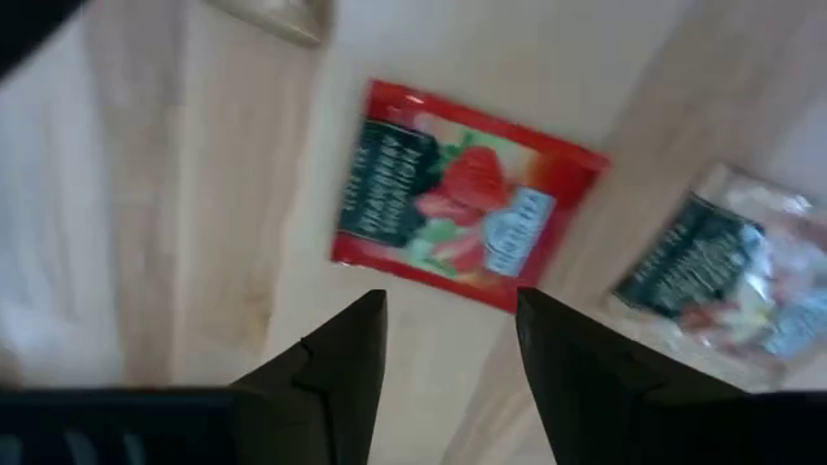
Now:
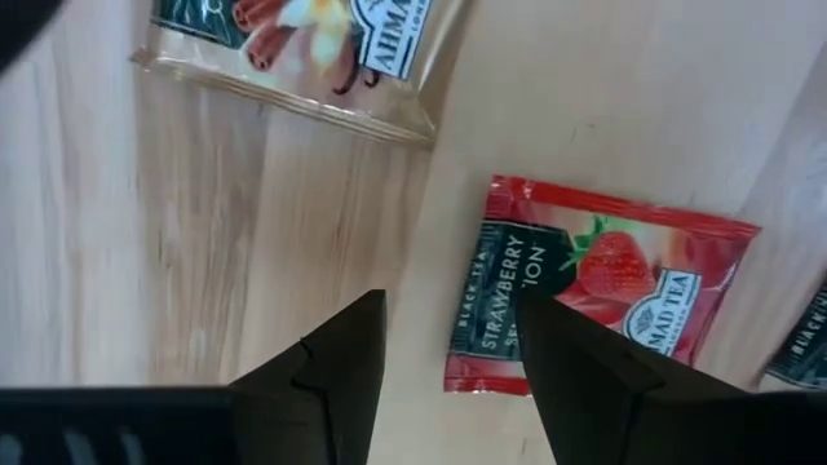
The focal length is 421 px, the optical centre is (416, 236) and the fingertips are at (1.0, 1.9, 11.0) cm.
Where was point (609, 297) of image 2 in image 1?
[469, 204]
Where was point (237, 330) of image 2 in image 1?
[173, 189]
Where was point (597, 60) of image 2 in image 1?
out of view
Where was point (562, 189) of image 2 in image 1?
[438, 101]
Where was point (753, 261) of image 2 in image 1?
[605, 192]
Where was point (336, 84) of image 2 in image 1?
out of view
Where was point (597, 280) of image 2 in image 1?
[460, 187]
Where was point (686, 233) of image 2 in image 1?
[544, 157]
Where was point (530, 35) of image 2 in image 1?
out of view
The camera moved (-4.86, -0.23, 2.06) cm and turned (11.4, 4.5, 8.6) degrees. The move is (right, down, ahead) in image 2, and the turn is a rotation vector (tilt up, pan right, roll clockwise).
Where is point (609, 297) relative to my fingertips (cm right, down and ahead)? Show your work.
In image 1: (469, 204)
Lens distortion: small
Corrected for the turn = (469, 204) rotated by (-11.4, -4.5, -8.6) degrees = (437, 283)
Shift in x = 437 - 609 = -172 px
Pixels from centre = 437 - 416 = 21 px
Depth = (focal length * move right - pixels from centre * move ahead) / shift = (421 * (-4.86) - 21 * 2.06) / (-172) = (-2046.06 - 43.26) / (-172) = -2089.32 / (-172) = 12.1 cm
Right of the camera = (x - centre x) * depth / focal length = (609 - 416) * 12.1 / 421 = 5.5 cm
Down from the camera = (y - centre y) * depth / focal length = (297 - 236) * 12.1 / 421 = 1.8 cm
Offset = (right, down, depth) - fingertips = (5.5, 1.8, 12.1) - (1.0, 1.9, 11.0) = (4.5, -0.1, 1.1) cm
Between the fingers? maybe
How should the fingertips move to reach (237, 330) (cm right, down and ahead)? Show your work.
In image 1: (173, 189)
Lens distortion: small
Corrected for the turn = (173, 189) rotated by (-11.4, -4.5, -8.6) degrees = (127, 314)
Shift in x = 127 - 237 = -110 px
Pixels from centre = 127 - 416 = -289 px
Depth = (focal length * move right - pixels from centre * move ahead) / shift = (421 * (-4.86) - (-289) * 2.06) / (-110) = (-2046.06 - (-595.34)) / (-110) = -1450.72 / (-110) = 13.2 cm
Right of the camera = (x - centre x) * depth / focal length = (237 - 416) * 13.2 / 421 = -5.6 cm
Down from the camera = (y - centre y) * depth / focal length = (330 - 236) * 13.2 / 421 = 2.9 cm
Offset = (right, down, depth) - fingertips = (-5.6, 2.9, 13.2) - (1.0, 1.9, 11.0) = (-6.6, 1.0, 2.2) cm
Between the fingers? no
